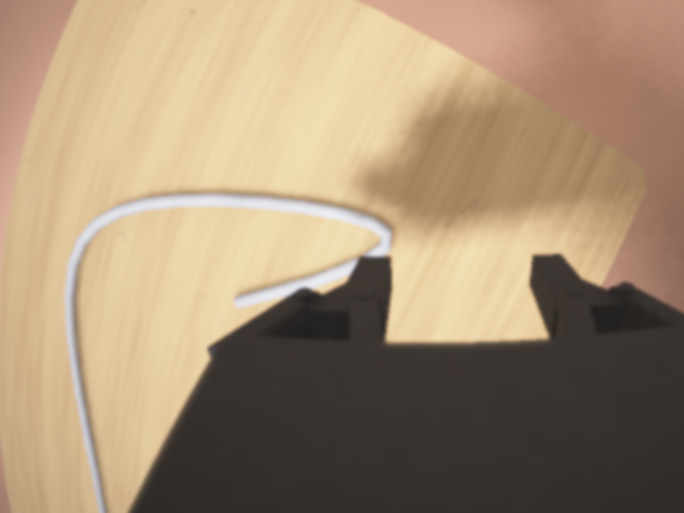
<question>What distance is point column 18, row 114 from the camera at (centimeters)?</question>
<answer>16.3</answer>
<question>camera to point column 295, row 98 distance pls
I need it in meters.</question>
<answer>0.165</answer>
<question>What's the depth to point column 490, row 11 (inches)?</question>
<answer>6.1</answer>
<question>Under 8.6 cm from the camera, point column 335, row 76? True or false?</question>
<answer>False.</answer>
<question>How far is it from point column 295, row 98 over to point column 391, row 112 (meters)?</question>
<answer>0.039</answer>
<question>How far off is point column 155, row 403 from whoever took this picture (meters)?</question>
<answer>0.204</answer>
